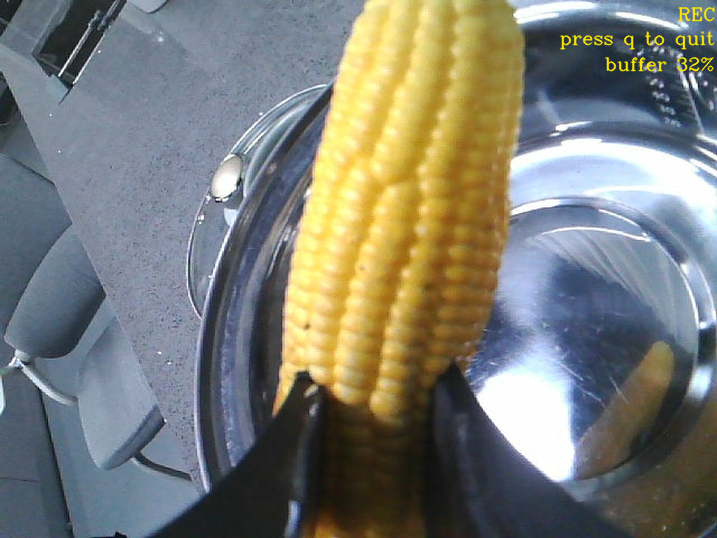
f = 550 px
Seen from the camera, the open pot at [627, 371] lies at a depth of 9.1 in.
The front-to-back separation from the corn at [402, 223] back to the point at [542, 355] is 6.2 in.
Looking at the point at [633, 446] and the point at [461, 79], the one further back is the point at [633, 446].
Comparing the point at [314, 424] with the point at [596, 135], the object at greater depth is the point at [596, 135].
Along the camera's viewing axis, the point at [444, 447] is 3.3 in out.
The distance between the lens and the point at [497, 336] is 10.4 in.
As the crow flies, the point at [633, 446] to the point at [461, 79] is 7.4 in.
